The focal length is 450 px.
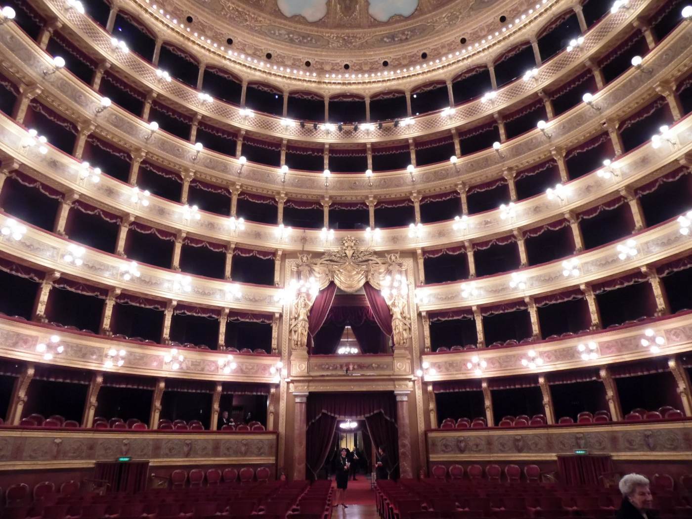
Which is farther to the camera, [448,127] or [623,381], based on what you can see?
[448,127]

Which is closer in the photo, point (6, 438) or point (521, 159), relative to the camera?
point (6, 438)

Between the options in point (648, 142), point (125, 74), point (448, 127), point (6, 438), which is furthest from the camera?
point (448, 127)

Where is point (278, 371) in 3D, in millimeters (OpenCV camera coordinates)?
(-2563, 4223, 16969)

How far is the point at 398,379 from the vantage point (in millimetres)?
16375

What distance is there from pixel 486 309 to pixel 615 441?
6154 millimetres

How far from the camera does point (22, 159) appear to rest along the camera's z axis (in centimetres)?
1291

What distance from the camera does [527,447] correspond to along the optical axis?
1440cm

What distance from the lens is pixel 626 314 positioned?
15445 millimetres

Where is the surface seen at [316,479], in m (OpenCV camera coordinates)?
(-1.04, 7.78, 15.94)

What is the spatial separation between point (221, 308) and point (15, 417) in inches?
275

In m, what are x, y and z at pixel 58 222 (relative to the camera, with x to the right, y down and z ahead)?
(-9.05, -1.16, 14.17)

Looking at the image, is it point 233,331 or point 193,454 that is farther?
point 233,331

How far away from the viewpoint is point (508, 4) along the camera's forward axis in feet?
64.5

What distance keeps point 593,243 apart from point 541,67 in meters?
7.29

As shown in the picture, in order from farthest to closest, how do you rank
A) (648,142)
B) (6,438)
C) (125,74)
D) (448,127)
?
(448,127) → (125,74) → (648,142) → (6,438)

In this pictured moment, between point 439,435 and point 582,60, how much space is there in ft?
48.0

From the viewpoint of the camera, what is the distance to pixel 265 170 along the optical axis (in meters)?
19.8

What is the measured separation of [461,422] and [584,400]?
445cm

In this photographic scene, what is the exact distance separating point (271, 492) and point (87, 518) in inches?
143

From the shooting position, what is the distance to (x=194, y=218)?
17609mm

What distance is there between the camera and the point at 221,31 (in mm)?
20609

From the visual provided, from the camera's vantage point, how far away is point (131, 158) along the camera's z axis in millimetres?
16984
